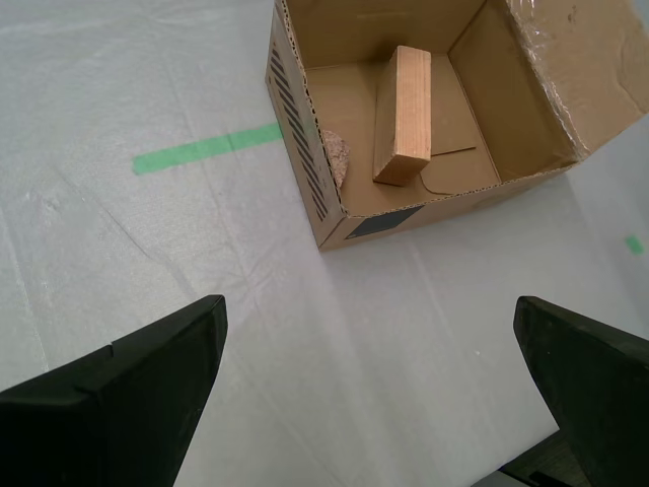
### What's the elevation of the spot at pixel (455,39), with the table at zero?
It's 2.9 centimeters up.

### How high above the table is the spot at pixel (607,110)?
Its height is 13.1 centimeters.

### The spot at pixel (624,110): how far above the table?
Its height is 13.9 centimeters.

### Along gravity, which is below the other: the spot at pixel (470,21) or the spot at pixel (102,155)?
The spot at pixel (102,155) is lower.

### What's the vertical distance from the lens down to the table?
The camera is at 36.8 centimeters.

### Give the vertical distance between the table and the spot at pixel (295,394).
Its height is 0.0 centimeters.

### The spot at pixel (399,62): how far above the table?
Its height is 6.5 centimeters.

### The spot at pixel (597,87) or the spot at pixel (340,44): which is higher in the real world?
The spot at pixel (597,87) is higher.

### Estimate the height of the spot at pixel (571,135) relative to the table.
Its height is 10.7 centimeters.

